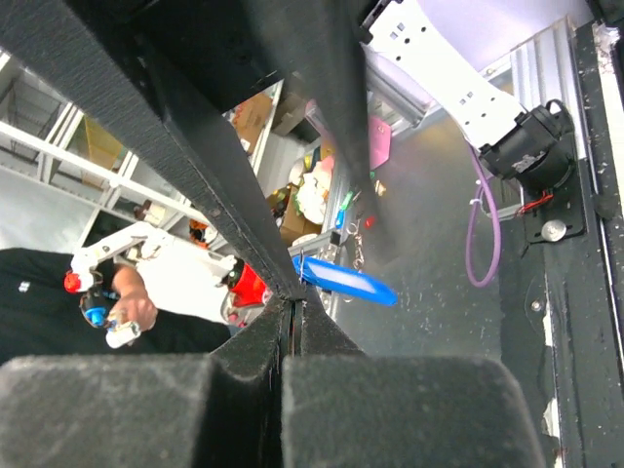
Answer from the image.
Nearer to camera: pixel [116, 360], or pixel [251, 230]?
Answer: It's pixel [116, 360].
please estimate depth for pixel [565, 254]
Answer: Roughly 47.3 cm from the viewpoint.
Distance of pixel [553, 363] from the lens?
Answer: The depth is 43.6 cm.
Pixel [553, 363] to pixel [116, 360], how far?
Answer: It's about 51.5 cm.
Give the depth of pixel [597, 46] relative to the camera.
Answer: 55.8 cm.
